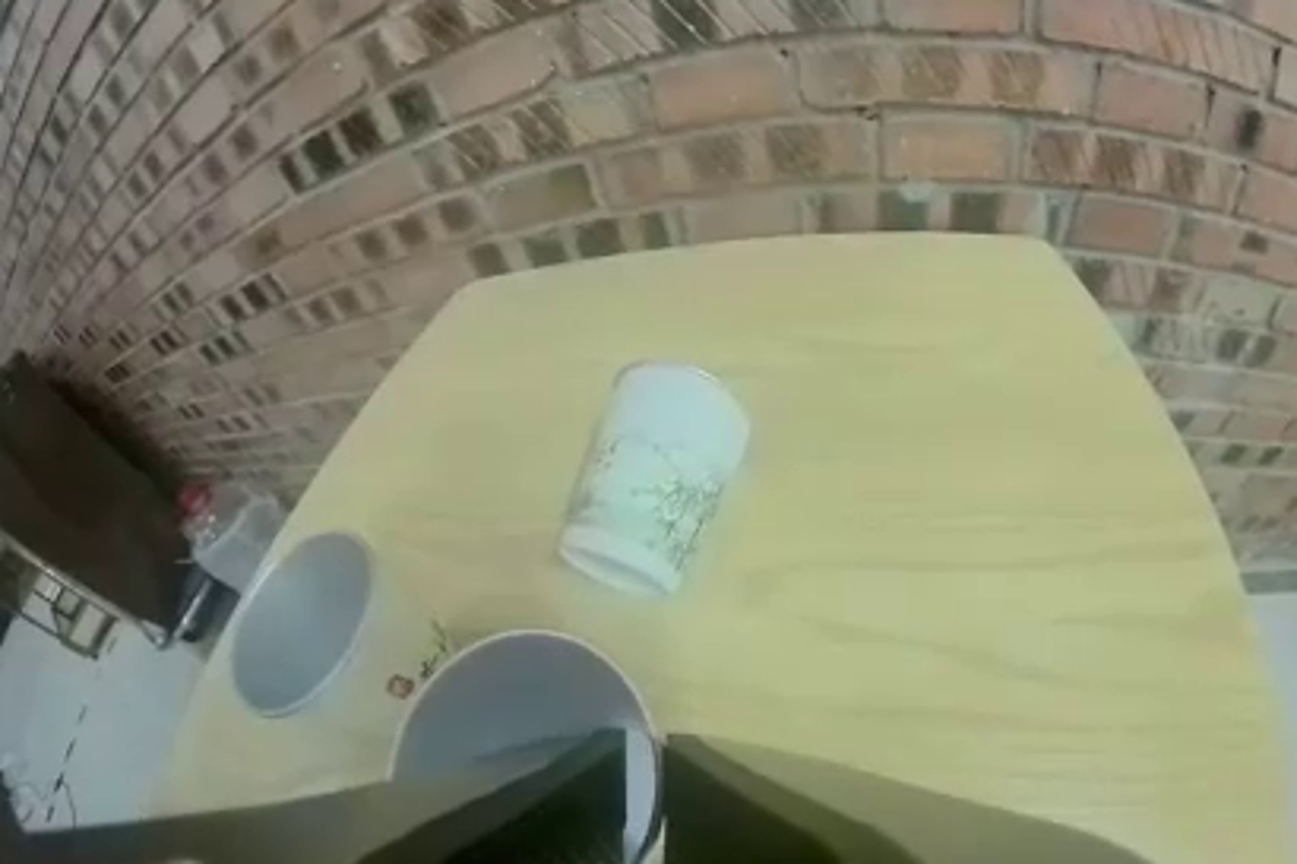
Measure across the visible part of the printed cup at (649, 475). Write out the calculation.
True size: about 5.7 cm
Endpoints: (591, 453), (718, 502)
Size in the image = sqrt((718 - 591)^2 + (502 - 453)^2) = 136 px
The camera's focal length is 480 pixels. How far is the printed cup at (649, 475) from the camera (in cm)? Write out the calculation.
Distance = focal length * true size / size in the image = 480 * 5.7 / 136 = 20.1 cm
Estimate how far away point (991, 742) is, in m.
0.15
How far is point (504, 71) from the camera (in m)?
0.32
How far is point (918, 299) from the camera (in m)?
0.31
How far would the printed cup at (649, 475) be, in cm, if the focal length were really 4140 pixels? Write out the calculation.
Distance = focal length * true size / size in the image = 4140 * 5.7 / 136 = 173.5 cm
